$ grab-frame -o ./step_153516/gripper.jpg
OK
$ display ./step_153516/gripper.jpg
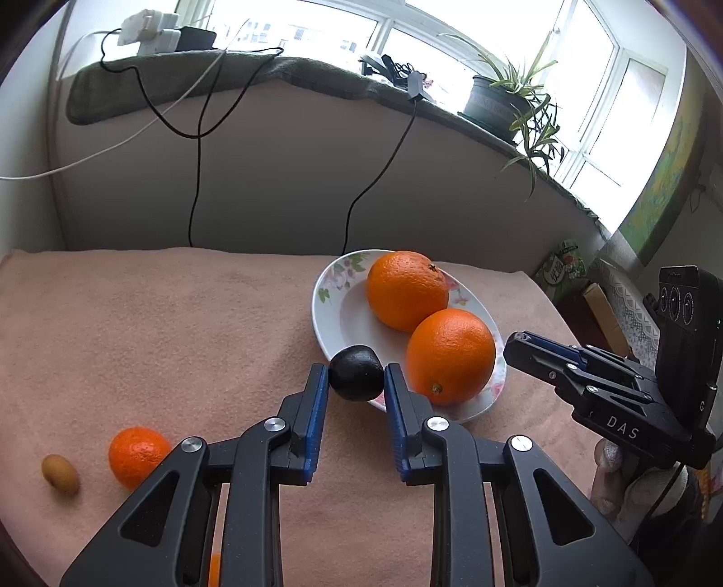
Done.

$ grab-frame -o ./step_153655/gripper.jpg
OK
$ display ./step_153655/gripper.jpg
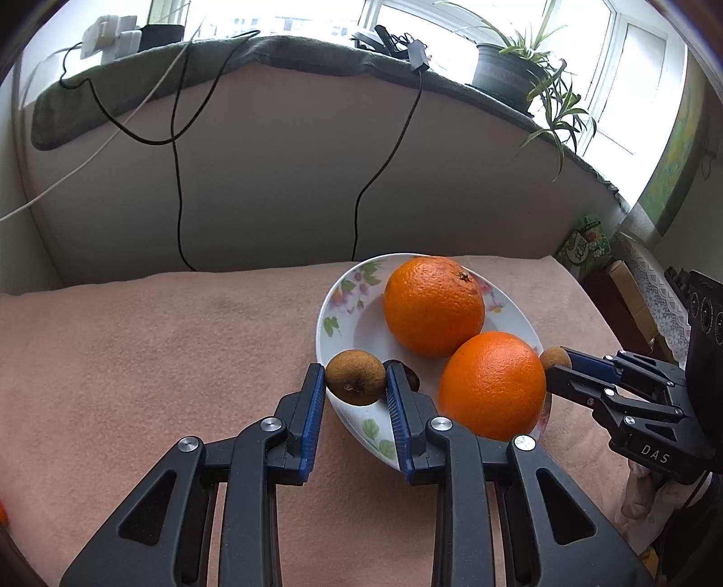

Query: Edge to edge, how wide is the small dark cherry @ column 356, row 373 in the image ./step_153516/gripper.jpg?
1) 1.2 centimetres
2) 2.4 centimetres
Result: 2
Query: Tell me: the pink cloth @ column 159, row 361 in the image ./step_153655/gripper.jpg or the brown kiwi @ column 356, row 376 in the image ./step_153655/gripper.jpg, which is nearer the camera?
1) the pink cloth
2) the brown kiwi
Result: 2
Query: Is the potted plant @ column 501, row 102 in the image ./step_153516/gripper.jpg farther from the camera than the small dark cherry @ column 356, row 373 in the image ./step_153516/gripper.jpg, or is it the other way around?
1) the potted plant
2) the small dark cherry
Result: 1
